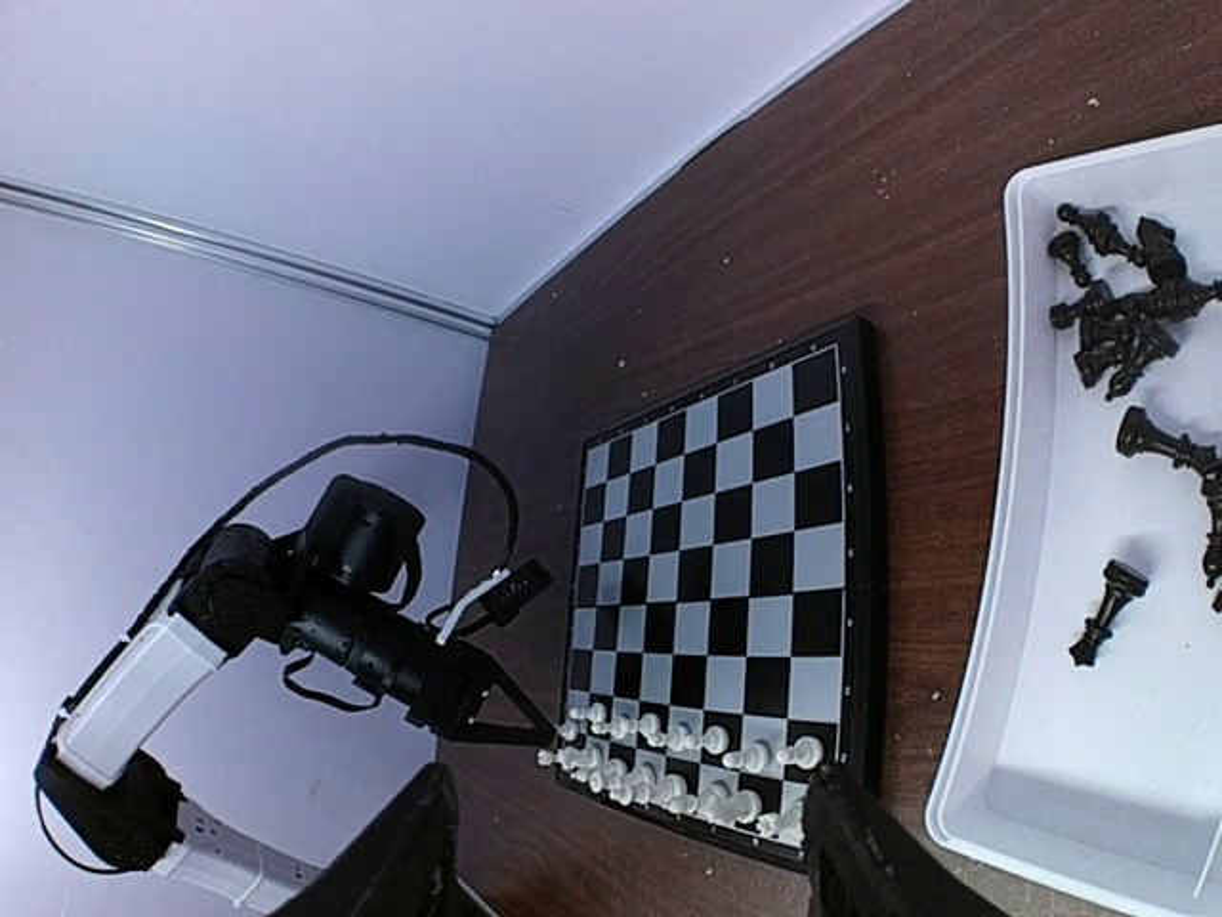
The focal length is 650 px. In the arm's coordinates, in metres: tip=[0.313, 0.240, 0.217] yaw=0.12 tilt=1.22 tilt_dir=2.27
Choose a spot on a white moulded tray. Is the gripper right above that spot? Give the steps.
White moulded tray: at (1079, 778)
Where the gripper would land: (1075, 730)
Gap right in the image: about 0.000 m
Gap up in the image: about -0.019 m
Image right, in the arm's axes = (cos(yaw), sin(yaw)) = (cos(0.12), sin(0.12)) = (0.993, 0.120)
Image up, in the arm's axes = (-sin(yaw), cos(yaw)) = (-0.120, 0.993)
Move = gap right * image right + gap up * image up = 0.000 * (0.993, 0.120) + (-0.019) * (-0.120, 0.993) = (0.002, -0.019) m
Goal = tip + move = (0.313, 0.240) + (0.002, -0.019) = (0.315, 0.221) m
Distance to move = sqrt(0.002^2 + (-0.019)^2) = 0.019 m
Lined up (within 0.02 m)? 0.019 < 0.02, so yes
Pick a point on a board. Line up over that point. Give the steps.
Board: at (728, 610)
Where the gripper would land: (1075, 730)
Gap right in the image: about -0.174 m
Gap up in the image: about 0.094 m
Image right, in the arm's axes = (cos(yaw), sin(yaw)) = (cos(0.12), sin(0.12)) = (0.993, 0.120)
Image up, in the arm's axes = (-sin(yaw), cos(yaw)) = (-0.120, 0.993)
Move = gap right * image right + gap up * image up = -0.174 * (0.993, 0.120) + 0.094 * (-0.120, 0.993) = (-0.184, 0.072) m
Goal = tip + move = (0.313, 0.240) + (-0.184, 0.072) = (0.129, 0.312) m
Distance to move = sqrt((-0.184)^2 + 0.072^2) = 0.198 m
Already lined up (within 0.02 m)? 0.198 >= 0.02, so no
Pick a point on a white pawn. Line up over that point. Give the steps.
White pawn: at (804, 753)
Where the gripper would land: (1075, 730)
Gap right in the image: about -0.124 m
Gap up in the image: about 0.010 m, ignoring height (the point only appears below the landing spot because of the viewpoint)
Image right, in the arm's axes = (cos(yaw), sin(yaw)) = (cos(0.12), sin(0.12)) = (0.993, 0.120)
Image up, in the arm's axes = (-sin(yaw), cos(yaw)) = (-0.120, 0.993)
Move = gap right * image right + gap up * image up = -0.124 * (0.993, 0.120) + 0.010 * (-0.120, 0.993) = (-0.124, -0.005) m
Goal = tip + move = (0.313, 0.240) + (-0.124, -0.005) = (0.189, 0.235) m
Distance to move = sqrt((-0.124)^2 + (-0.005)^2) = 0.124 m
Already lined up (within 0.02 m)? 0.124 >= 0.02, so no
